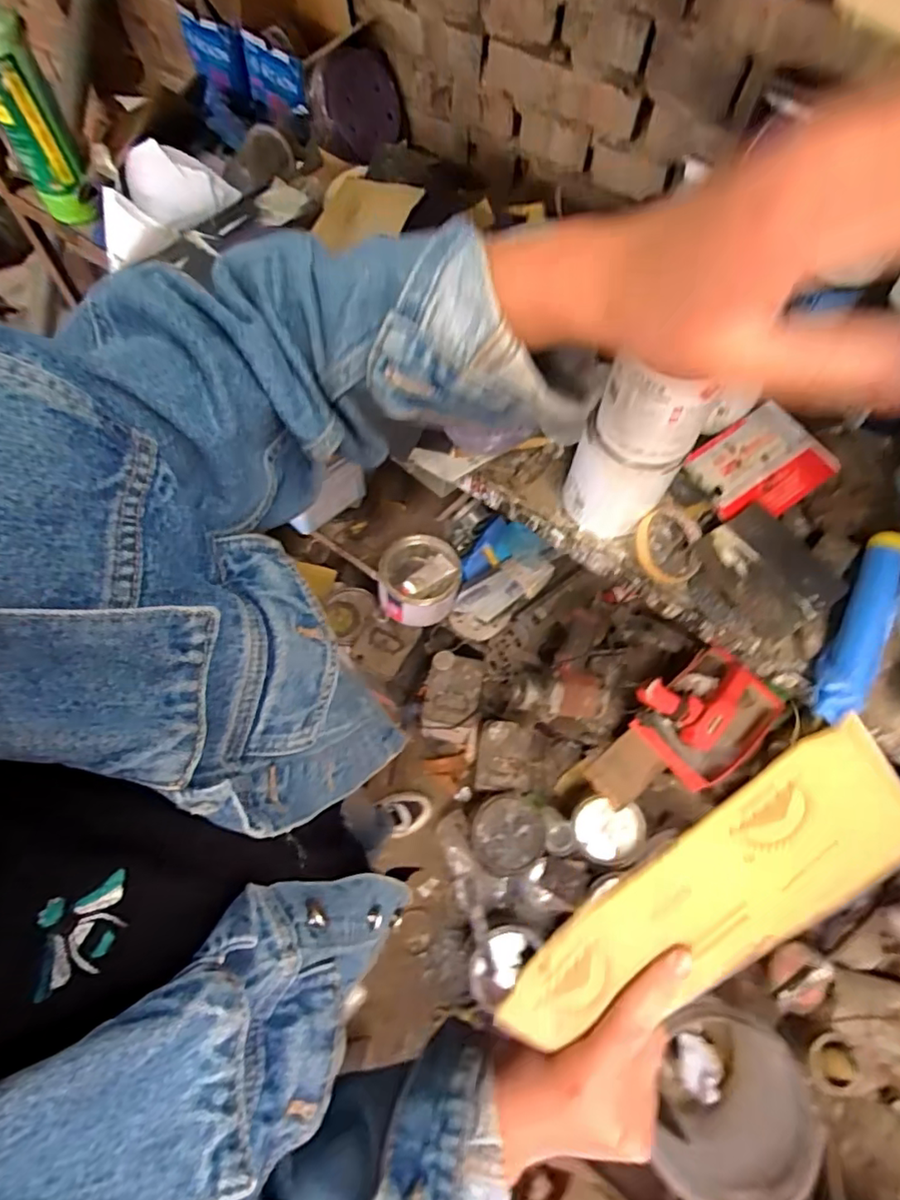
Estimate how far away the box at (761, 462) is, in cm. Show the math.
Edge pixels: (716, 516), (819, 442)
Real size ≈ 15.5 cm
Size in the image = √((819 − 716)² + (516 − 442)²) = 127 px
Focal length ≈ 570 px
Distance = focal length × real size / size in the image = 570 × 15.5 / 127 = 69.6 cm
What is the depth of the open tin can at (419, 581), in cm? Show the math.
Edge pixels: (419, 534), (419, 629)
Real size ≈ 18.0 cm
Size in the image = 629 − 534 = 95 px
Distance = focal length × real size / size in the image = 570 × 18.0 / 95 = 108.0 cm
